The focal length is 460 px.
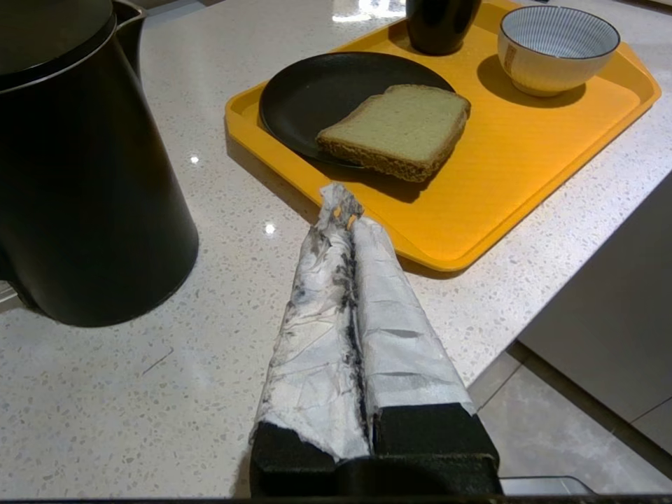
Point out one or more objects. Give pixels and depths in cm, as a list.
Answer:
- yellow tray (519,175): 42.5 cm
- bread (397,129): 40.7 cm
- kettle (29,161): 21.1 cm
- black plate (323,92): 48.8 cm

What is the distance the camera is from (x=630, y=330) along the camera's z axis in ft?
2.960

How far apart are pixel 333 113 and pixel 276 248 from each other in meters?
0.180

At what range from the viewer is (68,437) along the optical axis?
0.261m

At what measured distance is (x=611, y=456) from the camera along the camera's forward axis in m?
1.082

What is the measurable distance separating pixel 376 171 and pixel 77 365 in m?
0.271

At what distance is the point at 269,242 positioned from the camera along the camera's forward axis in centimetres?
36.8

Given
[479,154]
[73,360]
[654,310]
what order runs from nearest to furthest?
[73,360], [479,154], [654,310]

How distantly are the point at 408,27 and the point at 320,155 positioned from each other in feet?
0.814

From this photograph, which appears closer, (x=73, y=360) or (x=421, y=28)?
(x=73, y=360)

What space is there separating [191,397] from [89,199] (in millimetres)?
135

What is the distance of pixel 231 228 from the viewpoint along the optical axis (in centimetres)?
37.5

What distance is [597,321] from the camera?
3.117 ft

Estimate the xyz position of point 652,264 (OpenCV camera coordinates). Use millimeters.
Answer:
(525, 21, 798)

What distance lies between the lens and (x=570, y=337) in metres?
1.027

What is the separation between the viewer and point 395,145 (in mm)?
389

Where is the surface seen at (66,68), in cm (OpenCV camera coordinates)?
(-12.0, -8.2, 19.5)

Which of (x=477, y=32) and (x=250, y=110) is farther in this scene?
(x=477, y=32)
